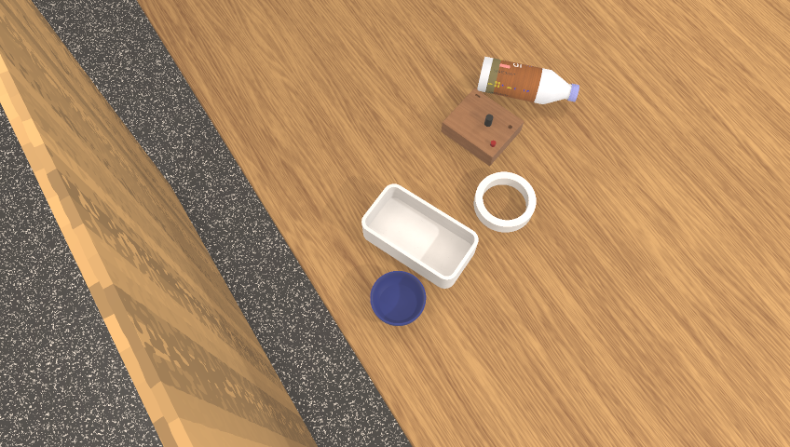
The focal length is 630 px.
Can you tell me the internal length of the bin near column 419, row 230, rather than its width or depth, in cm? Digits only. 16.3
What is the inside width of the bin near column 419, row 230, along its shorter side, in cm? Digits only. 8.3
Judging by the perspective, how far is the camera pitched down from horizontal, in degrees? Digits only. 67
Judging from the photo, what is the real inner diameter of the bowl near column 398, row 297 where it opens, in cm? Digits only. 8.1
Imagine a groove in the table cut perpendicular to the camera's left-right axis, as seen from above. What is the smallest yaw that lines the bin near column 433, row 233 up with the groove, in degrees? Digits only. 55
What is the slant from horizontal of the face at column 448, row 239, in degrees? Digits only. 0
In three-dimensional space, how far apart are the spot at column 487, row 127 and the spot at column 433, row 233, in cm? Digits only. 21.0
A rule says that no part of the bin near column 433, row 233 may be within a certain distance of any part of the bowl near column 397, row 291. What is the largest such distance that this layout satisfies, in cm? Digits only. 1.7
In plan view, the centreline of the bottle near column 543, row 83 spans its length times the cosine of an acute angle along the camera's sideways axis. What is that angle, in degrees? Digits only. 14
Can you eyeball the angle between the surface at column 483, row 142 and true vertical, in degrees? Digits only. 90
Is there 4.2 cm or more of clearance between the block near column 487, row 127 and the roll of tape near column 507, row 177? No.
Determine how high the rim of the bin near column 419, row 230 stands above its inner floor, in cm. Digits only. 4.1
